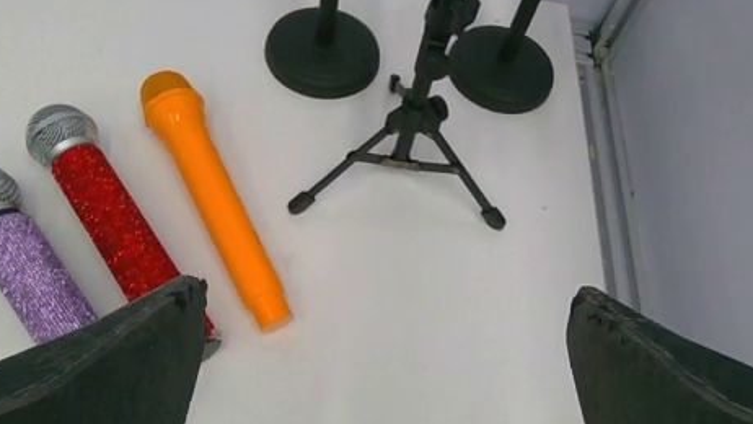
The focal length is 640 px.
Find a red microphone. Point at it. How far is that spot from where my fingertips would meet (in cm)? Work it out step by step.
Where the fingertips would meet: at (383, 295), depth ≈ 14.9 cm
Red microphone: at (61, 132), depth ≈ 46.5 cm
Ahead = object depth - fingertip depth = 46.5 - 14.9 = 31.6 cm
Right of the fingertips ≈ -24.2 cm
Down from the fingertips ≈ -8.0 cm
Straight-line distance = sqrt(ahead^2 + right^2 + down^2) = sqrt(31.6^2 + (-24.2)^2 + (-8.0)^2) = 40.6 cm
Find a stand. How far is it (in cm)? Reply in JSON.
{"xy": [321, 51], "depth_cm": 59.4}
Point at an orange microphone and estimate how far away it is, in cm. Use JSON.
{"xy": [173, 108], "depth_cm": 49.8}
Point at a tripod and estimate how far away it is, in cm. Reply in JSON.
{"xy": [452, 10], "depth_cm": 39.1}
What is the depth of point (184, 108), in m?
0.501
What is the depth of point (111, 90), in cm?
54.9
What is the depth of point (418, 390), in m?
0.458
